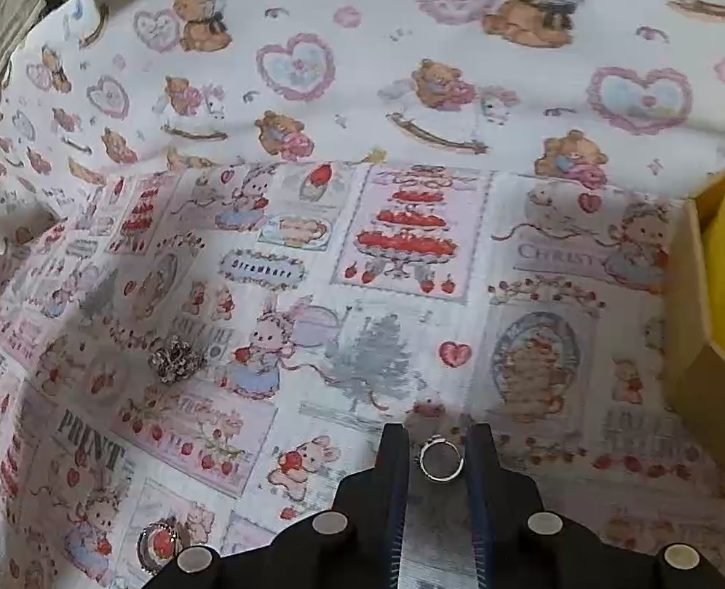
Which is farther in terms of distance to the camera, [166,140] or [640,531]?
[166,140]

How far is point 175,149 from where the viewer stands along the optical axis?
0.238 metres

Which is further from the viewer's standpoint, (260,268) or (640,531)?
(260,268)

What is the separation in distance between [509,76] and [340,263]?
3.75 inches

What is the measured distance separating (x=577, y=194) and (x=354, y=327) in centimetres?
9.9

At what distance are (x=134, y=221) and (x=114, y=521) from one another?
176 millimetres

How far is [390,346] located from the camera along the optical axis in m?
0.152

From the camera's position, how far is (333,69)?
16.2 centimetres

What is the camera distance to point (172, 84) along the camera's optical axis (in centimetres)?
19.3

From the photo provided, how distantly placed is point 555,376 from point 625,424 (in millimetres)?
27

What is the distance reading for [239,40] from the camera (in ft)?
0.529

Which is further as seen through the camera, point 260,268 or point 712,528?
point 260,268

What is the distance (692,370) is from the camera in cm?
9.2

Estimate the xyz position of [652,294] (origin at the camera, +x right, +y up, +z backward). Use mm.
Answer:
(100, 1, -132)

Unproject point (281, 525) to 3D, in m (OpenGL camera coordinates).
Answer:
(-0.028, -0.071, -0.125)

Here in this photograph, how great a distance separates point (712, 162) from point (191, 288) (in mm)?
224

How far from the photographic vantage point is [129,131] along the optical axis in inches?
9.25

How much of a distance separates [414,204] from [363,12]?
79 millimetres

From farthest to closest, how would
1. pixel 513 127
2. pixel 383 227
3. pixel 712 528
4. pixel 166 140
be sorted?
1. pixel 166 140
2. pixel 383 227
3. pixel 513 127
4. pixel 712 528

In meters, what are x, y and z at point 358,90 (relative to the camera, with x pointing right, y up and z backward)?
(-0.004, 0.082, -0.168)

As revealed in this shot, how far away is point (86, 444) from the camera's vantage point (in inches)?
6.37

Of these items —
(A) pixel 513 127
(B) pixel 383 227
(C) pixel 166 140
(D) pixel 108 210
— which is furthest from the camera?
(D) pixel 108 210

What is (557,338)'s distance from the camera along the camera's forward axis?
0.134 meters
